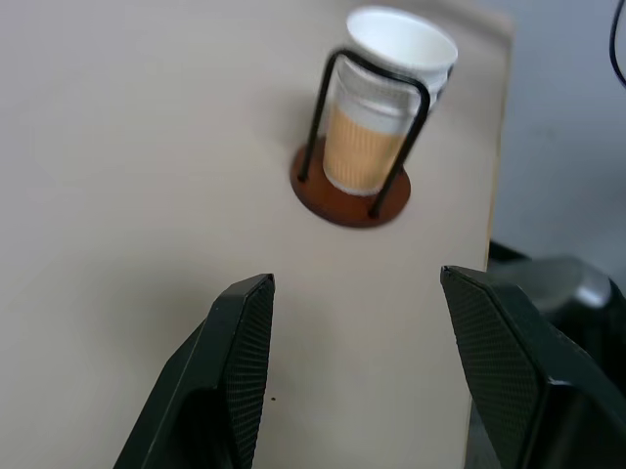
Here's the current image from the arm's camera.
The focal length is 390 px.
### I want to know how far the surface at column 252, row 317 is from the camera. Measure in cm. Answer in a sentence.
It's 8.1 cm away.

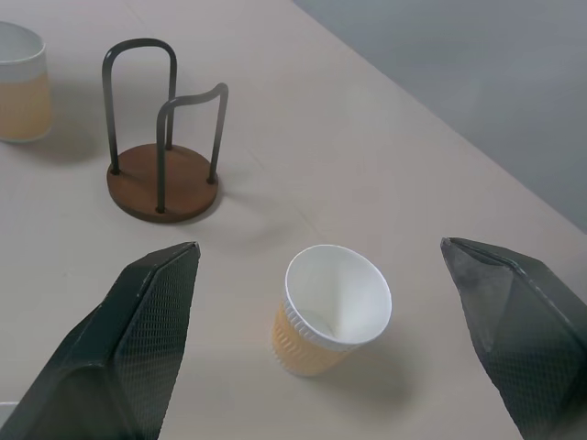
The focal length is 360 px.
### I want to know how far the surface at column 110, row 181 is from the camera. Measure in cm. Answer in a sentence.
It's 34.0 cm away.

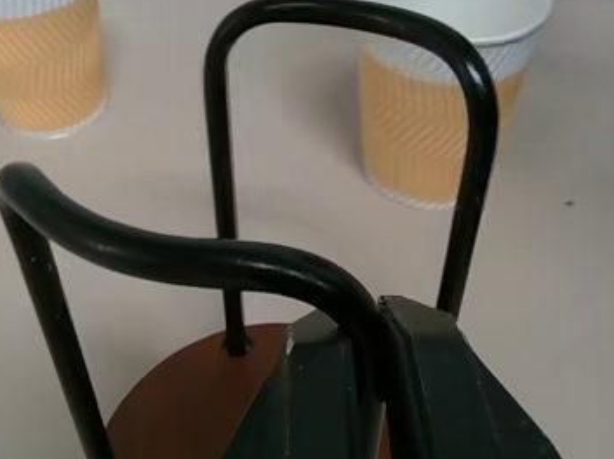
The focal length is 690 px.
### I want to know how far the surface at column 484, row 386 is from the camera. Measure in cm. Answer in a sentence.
It's 7.4 cm away.

